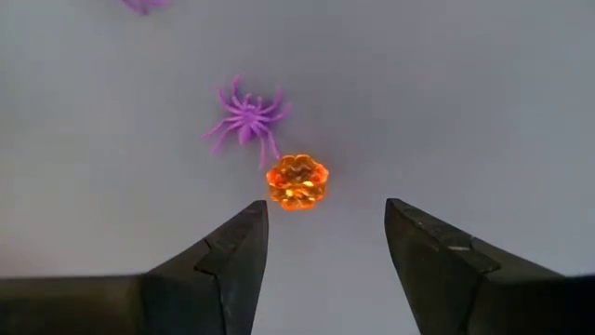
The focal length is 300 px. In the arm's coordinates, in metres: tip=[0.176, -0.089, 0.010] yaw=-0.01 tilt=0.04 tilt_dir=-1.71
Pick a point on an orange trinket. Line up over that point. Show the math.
Orange trinket: pixel (297, 181)
Going straight down, the gripper lands at: (322, 201)
Offset right in the picture: about -0.010 m
Offset up in the picture: about 0.009 m
Picture right, in the arm's axes = (cos(yaw), sin(yaw)) = (cos(-0.01), sin(-0.01)) = (1.000, -0.010)
Picture up, in the arm's axes = (-sin(yaw), cos(yaw)) = (0.010, 1.000)
Move = offset right * picture right + offset up * picture up = -0.010 * (1.000, -0.010) + 0.009 * (0.010, 1.000) = (-0.010, 0.009) m
Target = tip + move = (0.176, -0.089) + (-0.010, 0.009) = (0.166, -0.080) m
Length of the move = sqrt((-0.010)^2 + 0.009^2) = 0.013 m
Lined up to begin with (within 0.02 m)? 0.013 < 0.02, so yes
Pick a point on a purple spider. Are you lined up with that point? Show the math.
Purple spider: pixel (247, 118)
Going straight down, the gripper lands at: (322, 201)
Offset right in the picture: about -0.028 m
Offset up in the picture: about 0.033 m
Picture right, in the arm's axes = (cos(yaw), sin(yaw)) = (cos(-0.01), sin(-0.01)) = (1.000, -0.010)
Picture up, in the arm's axes = (-sin(yaw), cos(yaw)) = (0.010, 1.000)
Move = offset right * picture right + offset up * picture up = -0.028 * (1.000, -0.010) + 0.033 * (0.010, 1.000) = (-0.028, 0.033) m
Target = tip + move = (0.176, -0.089) + (-0.028, 0.033) = (0.148, -0.056) m
Length of the move = sqrt((-0.028)^2 + 0.033^2) = 0.043 m
Lined up (within 0.02 m)? 0.043 >= 0.02, so no
